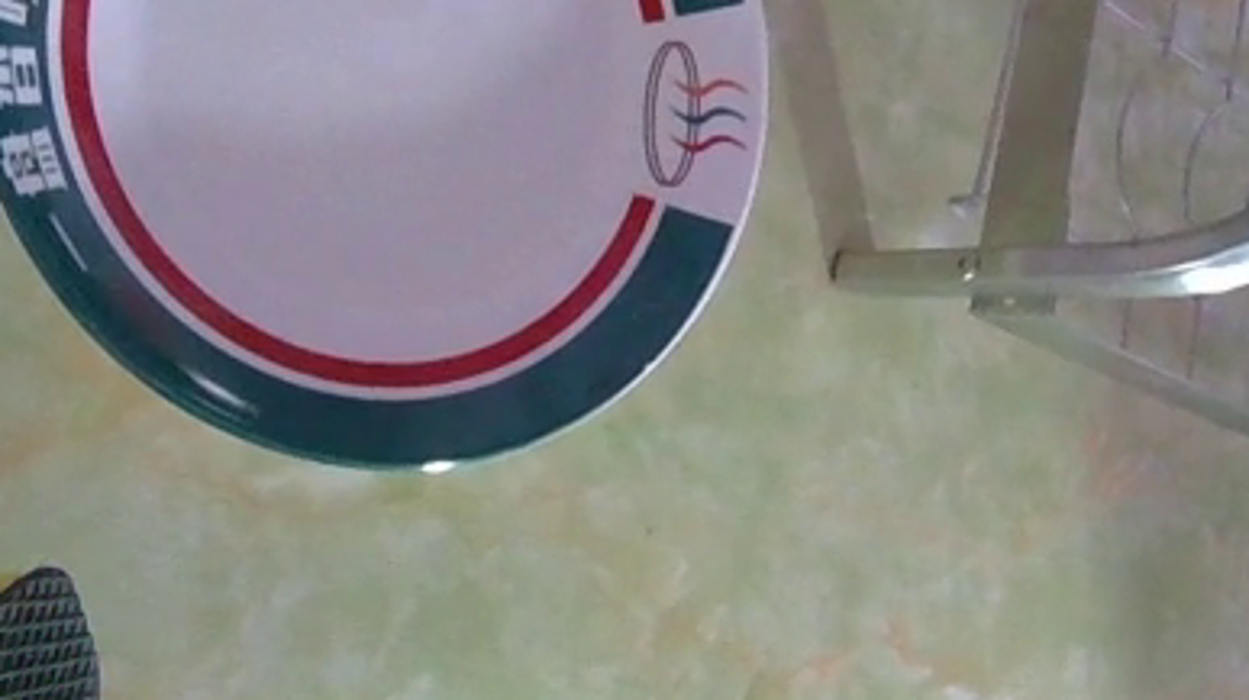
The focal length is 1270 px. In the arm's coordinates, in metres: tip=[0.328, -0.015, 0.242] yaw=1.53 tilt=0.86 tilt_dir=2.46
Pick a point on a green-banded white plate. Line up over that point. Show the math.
Green-banded white plate: pixel (363, 40)
Where the gripper would land: (125, 411)
Gap right in the picture ≈ 0.047 m
Gap up in the picture ≈ 0.091 m
Picture right, in the arm's axes = (cos(yaw), sin(yaw)) = (cos(1.53), sin(1.53)) = (0.041, 0.999)
Picture up, in the arm's axes = (-sin(yaw), cos(yaw)) = (-0.999, 0.041)
Move = gap right × picture right + gap up × picture up = 0.047 × (0.041, 0.999) + 0.091 × (-0.999, 0.041) = (-0.089, 0.051) m
Goal = tip + move = (0.328, -0.015) + (-0.089, 0.051) = (0.239, 0.036) m
Distance to move = √((-0.089)² + 0.051²) = 0.103 m
Already lined up (within 0.02 m)? 0.103 ≥ 0.02, so no
